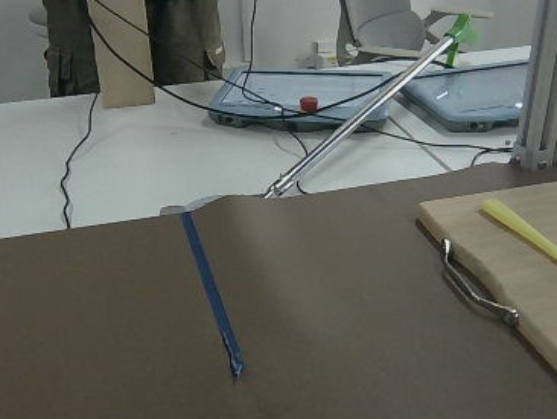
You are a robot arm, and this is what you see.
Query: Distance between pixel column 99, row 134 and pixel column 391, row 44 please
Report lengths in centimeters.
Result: It's about 125.0 centimeters.
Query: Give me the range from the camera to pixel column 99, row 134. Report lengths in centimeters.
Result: I'd estimate 115.2 centimeters.
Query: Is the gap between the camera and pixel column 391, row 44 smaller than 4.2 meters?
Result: yes
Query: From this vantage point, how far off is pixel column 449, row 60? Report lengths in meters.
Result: The depth is 1.325 meters.
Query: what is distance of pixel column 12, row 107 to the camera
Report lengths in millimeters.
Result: Maybe 1266 millimeters.
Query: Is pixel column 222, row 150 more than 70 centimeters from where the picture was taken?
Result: yes
